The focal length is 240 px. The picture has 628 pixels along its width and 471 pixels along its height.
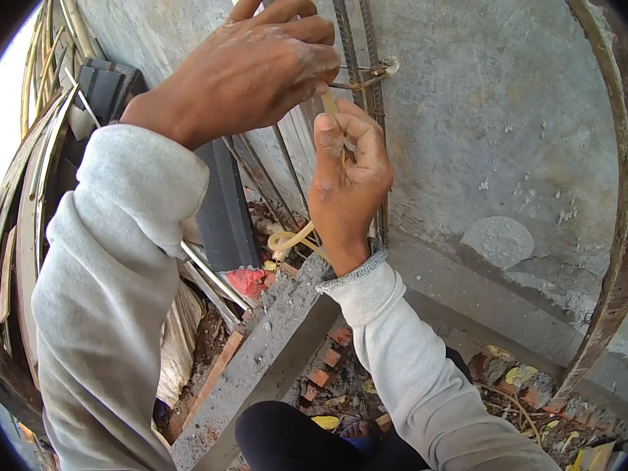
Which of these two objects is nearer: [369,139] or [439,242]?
[369,139]

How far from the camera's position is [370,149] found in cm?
18.6

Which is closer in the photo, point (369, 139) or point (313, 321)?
point (369, 139)

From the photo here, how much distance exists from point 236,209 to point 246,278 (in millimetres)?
262

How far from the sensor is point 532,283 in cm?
32.0

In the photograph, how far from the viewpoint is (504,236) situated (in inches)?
11.90

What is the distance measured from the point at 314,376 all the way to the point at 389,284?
1.609 ft

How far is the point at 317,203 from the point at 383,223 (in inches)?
11.78

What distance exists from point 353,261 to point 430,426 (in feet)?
0.715

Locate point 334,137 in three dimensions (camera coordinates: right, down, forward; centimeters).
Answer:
(1.6, -8.1, 18.7)

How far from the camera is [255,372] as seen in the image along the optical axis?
1.550 ft

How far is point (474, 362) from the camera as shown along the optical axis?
0.503 metres

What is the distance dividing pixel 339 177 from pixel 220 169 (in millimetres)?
510

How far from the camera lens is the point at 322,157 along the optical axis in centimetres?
19.0

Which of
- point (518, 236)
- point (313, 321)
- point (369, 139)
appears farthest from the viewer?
point (313, 321)

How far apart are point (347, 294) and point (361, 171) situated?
0.115 metres

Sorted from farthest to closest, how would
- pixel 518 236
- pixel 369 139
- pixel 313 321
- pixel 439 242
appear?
1. pixel 313 321
2. pixel 439 242
3. pixel 518 236
4. pixel 369 139

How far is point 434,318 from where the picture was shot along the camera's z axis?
1.853 feet

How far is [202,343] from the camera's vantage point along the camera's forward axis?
75.8 cm

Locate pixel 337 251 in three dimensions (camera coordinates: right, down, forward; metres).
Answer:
(0.021, 0.015, 0.217)

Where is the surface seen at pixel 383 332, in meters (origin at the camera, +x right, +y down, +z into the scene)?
(0.070, 0.100, 0.226)

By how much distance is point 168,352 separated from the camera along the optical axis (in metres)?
0.625

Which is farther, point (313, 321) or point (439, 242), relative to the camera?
point (313, 321)
